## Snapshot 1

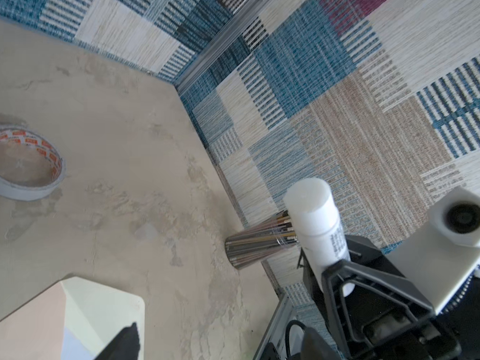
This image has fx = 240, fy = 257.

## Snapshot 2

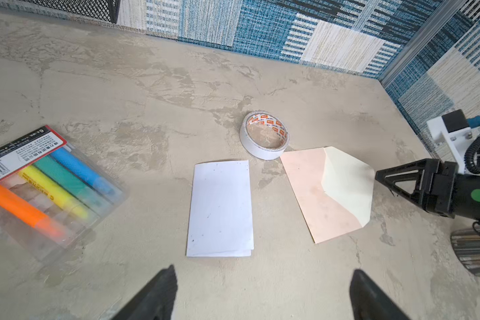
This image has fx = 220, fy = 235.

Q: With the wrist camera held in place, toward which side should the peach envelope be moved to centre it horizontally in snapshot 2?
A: Left.
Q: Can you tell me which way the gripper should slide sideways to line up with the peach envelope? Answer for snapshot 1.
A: Left.
